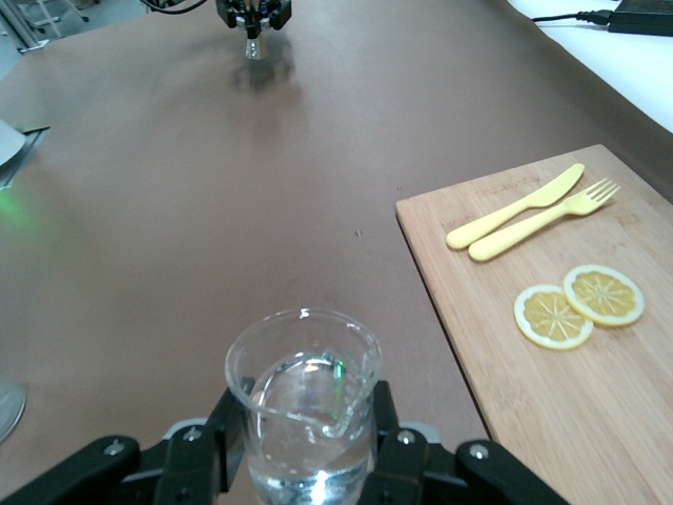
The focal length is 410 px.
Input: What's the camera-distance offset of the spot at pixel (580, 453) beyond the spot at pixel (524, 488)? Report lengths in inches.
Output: Depth difference is 6.8 inches.
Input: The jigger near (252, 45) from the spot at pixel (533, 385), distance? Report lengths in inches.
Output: ~29.2 inches
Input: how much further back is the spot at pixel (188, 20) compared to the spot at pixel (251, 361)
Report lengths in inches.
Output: 34.4 inches, approximately.
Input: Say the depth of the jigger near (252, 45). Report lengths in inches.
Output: Somewhere near 30.0 inches.
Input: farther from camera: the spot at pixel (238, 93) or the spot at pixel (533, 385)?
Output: I'd go with the spot at pixel (238, 93).
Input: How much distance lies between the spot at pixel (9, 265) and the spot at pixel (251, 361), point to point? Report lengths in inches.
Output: Roughly 20.8 inches in a straight line.
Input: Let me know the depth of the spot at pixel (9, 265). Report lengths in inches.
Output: Roughly 21.5 inches.
